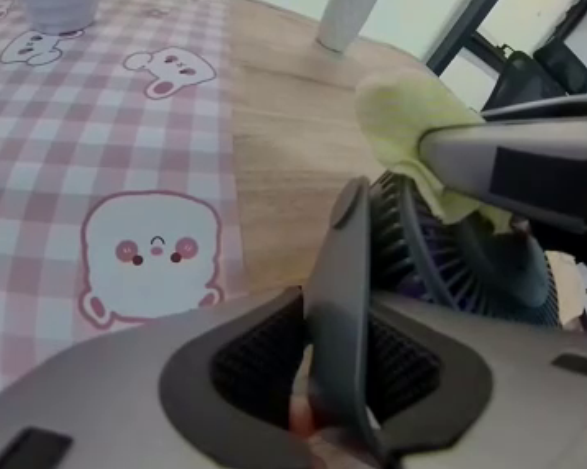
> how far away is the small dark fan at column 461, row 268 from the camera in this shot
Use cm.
About 9.0 cm
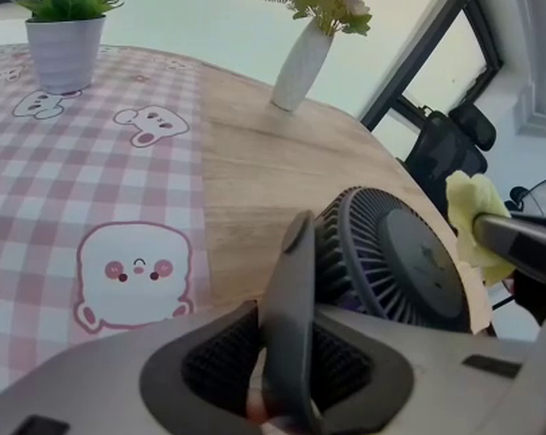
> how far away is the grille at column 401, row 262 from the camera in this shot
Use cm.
About 10.0 cm
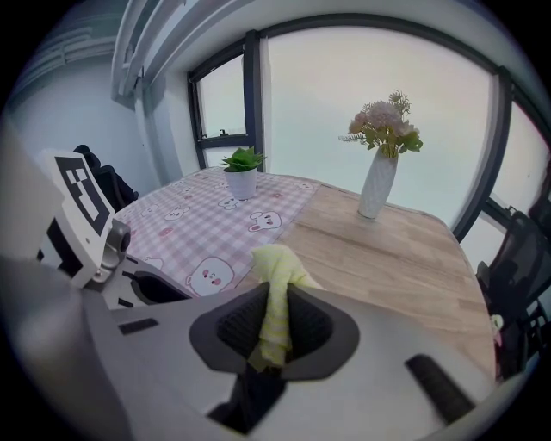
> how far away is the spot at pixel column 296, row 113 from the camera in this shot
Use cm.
About 75.9 cm
